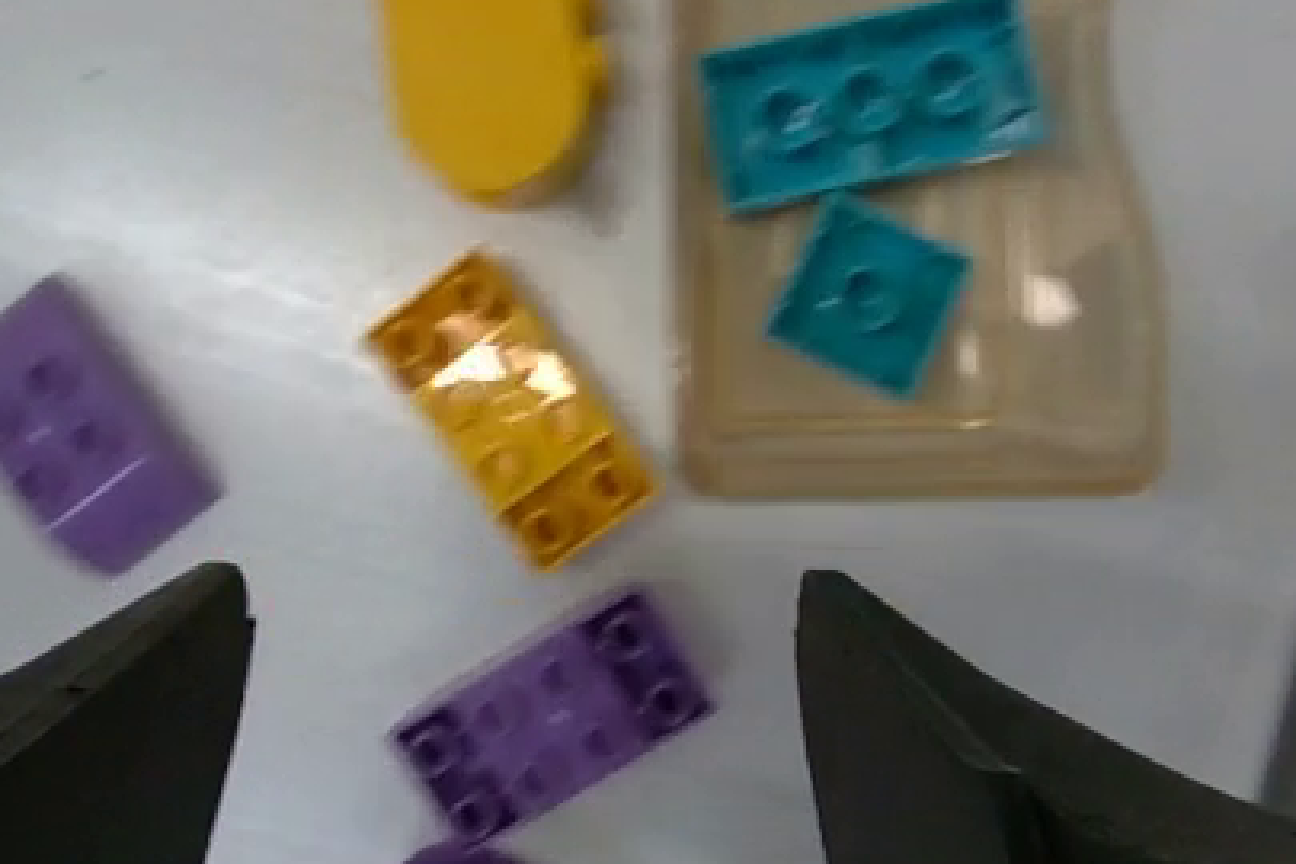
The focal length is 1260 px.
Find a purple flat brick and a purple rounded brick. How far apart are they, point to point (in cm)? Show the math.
Purple flat brick: at (552, 708), depth: about 26.0 cm
Purple rounded brick: at (78, 420), depth: about 26.2 cm
Gap across the image: about 11.6 cm
Depth gap = 26.2 - 26.0 = 0.2 cm
Distance = sqrt(gap across the image^2 + depth gap^2) = sqrt(11.6^2 + 0.2^2) = 11.6 cm
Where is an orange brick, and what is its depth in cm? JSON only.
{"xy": [513, 408], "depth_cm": 25.8}
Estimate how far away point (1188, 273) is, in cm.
26.4
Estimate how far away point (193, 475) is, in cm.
27.4
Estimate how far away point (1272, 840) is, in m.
0.072
